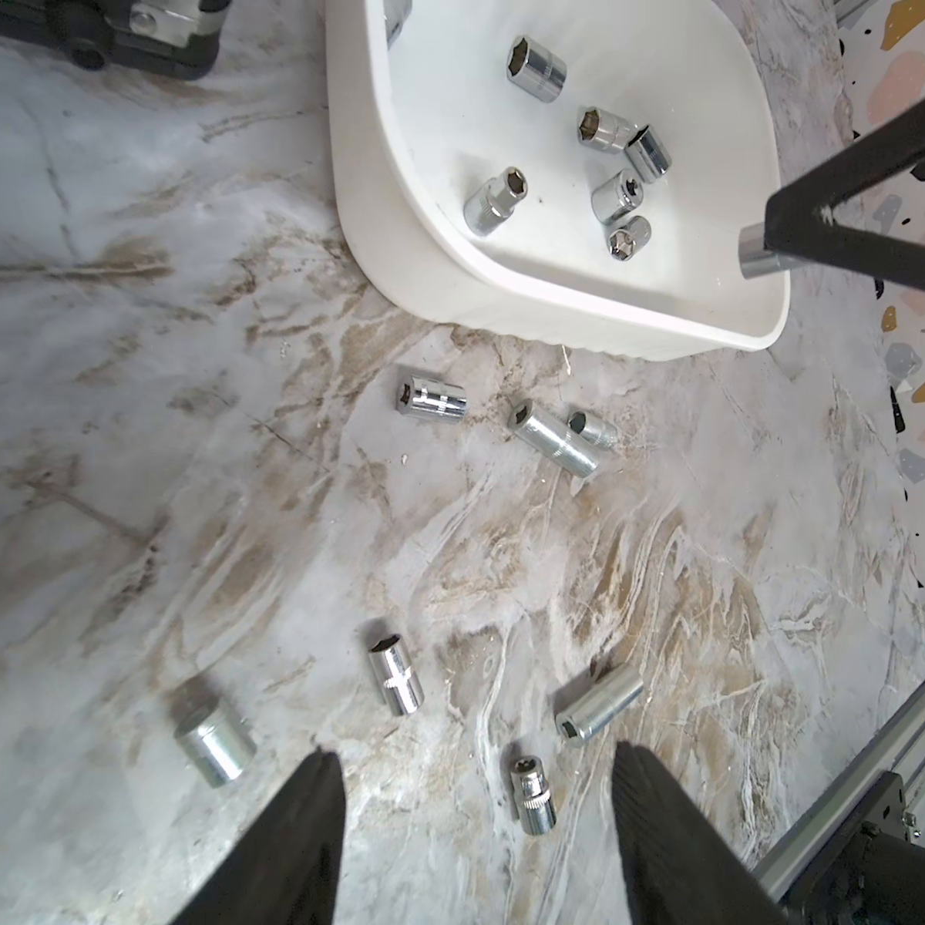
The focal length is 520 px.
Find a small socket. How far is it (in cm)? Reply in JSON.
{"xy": [625, 239], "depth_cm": 28.8}
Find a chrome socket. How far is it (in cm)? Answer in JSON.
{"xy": [620, 194], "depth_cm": 27.4}
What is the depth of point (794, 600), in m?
0.39
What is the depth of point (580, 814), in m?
0.25
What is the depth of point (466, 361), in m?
0.23
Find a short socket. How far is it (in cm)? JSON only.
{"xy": [533, 68], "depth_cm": 25.0}
